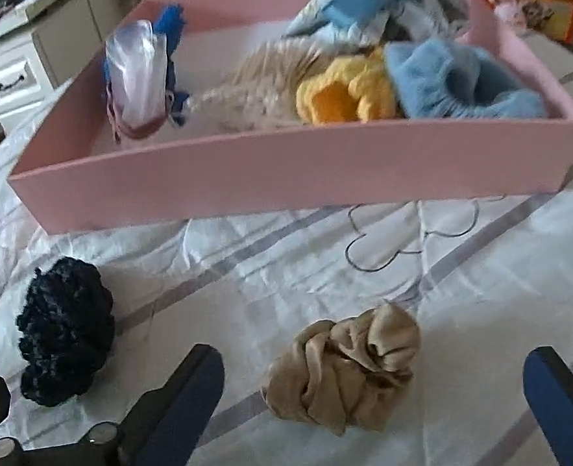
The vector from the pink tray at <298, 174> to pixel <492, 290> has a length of 9.2 centimetres.
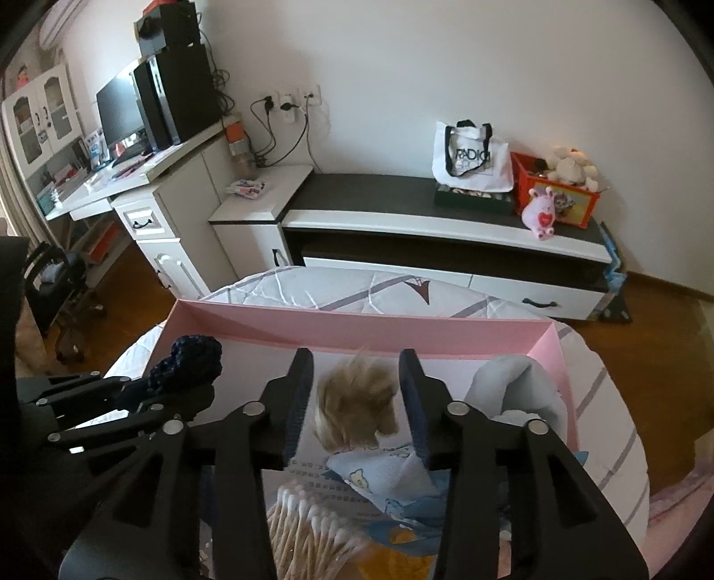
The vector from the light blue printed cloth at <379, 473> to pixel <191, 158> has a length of 101.2 centimetres.
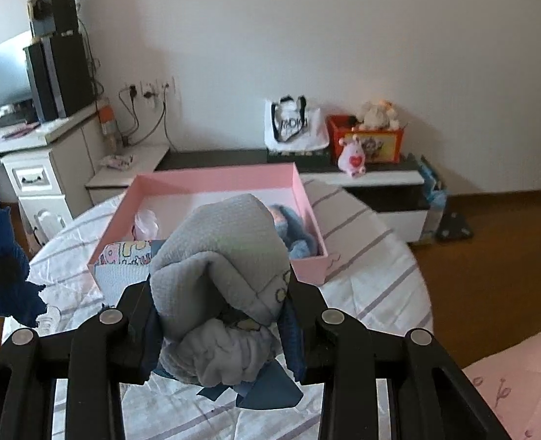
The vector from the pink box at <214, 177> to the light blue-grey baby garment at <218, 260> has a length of 44.0 centimetres.
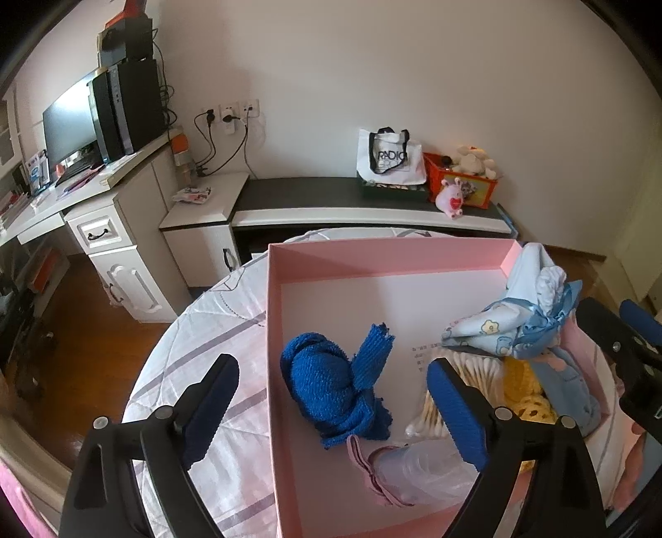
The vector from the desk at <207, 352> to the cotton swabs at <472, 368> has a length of 22.7 centimetres.
